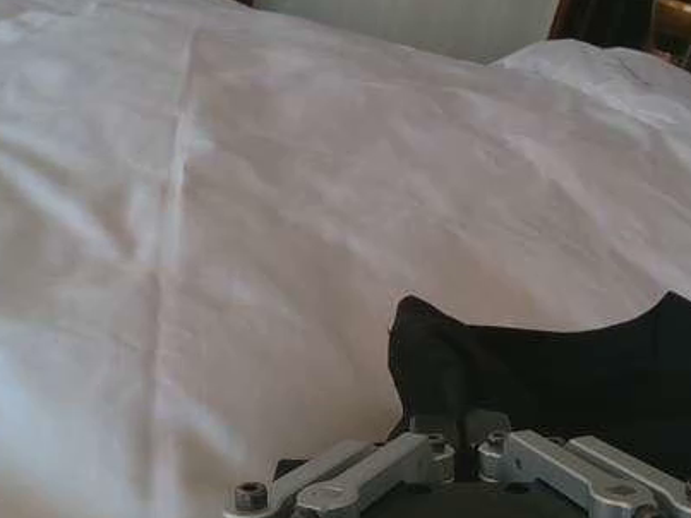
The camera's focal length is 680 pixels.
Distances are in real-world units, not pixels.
> need distance the spot at pixel (468, 117) to the spot at pixel (115, 60)
Answer in a sentence.
That's roughly 0.425 m.
> need distance the spot at pixel (606, 357) to the spot at pixel (379, 122)
Tell me briefly.
~0.504 m
> Can you tell me which is farther away, the spot at pixel (379, 122) or the spot at pixel (606, 357)? Answer in a sentence.
The spot at pixel (379, 122) is further away.
> Which is closer: the spot at pixel (498, 289), the spot at pixel (115, 60)? Answer in a sentence.
I'd say the spot at pixel (498, 289).
> I'm wondering how far the spot at pixel (444, 172) is from the spot at pixel (465, 294). Tell me briefly.
Looks like 0.239 m.
> Which one is deeper in the image, the spot at pixel (465, 294) or the spot at pixel (468, 117)? Answer in a sentence.
The spot at pixel (468, 117) is further away.
> Need depth of the spot at pixel (444, 172) from the camera. Answer in a sentence.
The camera is 0.657 m from the spot at pixel (444, 172).
